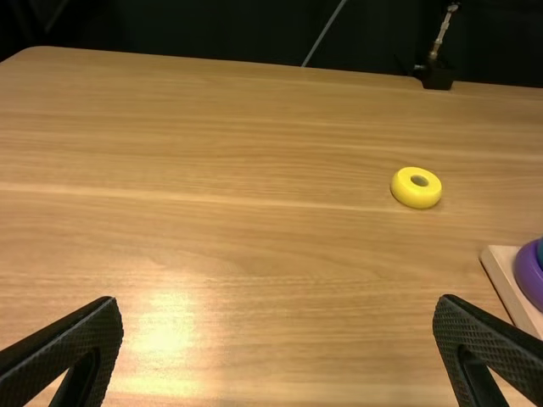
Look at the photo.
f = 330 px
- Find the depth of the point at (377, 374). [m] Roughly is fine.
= 0.20
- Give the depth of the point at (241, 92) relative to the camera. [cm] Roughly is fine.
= 48
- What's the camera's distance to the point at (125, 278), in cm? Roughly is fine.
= 24
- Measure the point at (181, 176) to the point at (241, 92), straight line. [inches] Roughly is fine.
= 8
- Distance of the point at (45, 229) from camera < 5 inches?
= Nope.
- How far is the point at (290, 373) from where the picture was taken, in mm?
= 201
